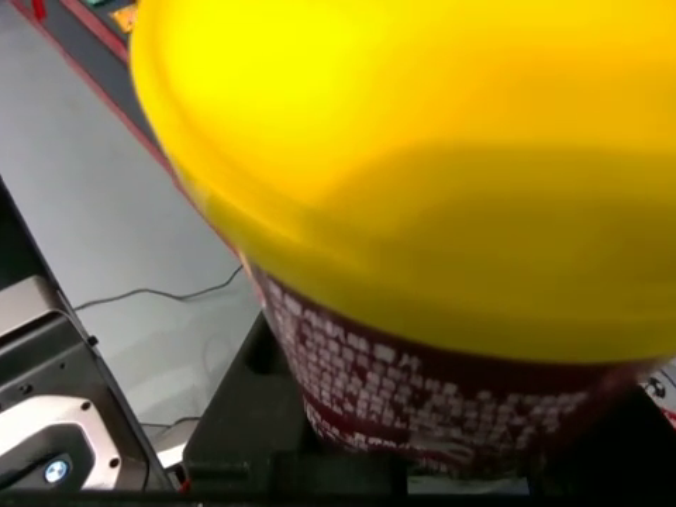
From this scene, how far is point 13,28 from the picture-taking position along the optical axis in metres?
2.132

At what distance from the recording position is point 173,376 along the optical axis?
1.267 meters

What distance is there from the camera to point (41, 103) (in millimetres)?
1871

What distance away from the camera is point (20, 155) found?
1.742 metres

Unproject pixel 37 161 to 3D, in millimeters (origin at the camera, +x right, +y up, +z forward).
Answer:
(-1062, 328, 1719)

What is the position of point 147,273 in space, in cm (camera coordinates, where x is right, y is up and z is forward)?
(-57.2, -6.3, 144.0)

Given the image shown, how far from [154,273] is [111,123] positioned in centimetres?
70.8

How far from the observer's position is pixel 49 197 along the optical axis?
1.631 meters

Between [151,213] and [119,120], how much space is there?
1.567ft

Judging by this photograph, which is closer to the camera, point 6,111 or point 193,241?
point 193,241

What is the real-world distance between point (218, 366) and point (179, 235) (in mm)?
463

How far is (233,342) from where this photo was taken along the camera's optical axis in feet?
4.244

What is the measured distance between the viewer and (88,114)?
181.7 cm

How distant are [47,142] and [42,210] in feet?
1.021

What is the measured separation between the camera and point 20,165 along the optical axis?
171.8 cm

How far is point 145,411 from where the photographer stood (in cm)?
122.9

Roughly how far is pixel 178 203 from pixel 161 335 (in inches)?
17.93

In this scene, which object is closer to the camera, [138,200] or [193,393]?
[193,393]

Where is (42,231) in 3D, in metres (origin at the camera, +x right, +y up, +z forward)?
(-0.946, 0.070, 1.559)

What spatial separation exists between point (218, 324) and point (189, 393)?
196 mm
